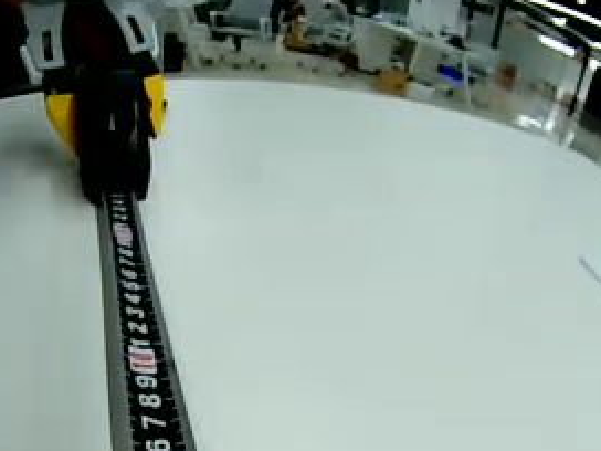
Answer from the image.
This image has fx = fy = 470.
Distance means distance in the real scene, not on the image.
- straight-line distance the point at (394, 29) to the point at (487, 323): 495 cm.
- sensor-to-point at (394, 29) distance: 460 cm.
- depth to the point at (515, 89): 532 cm.
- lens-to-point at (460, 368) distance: 21 cm.
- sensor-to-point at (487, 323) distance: 24 cm.
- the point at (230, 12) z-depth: 486 cm.
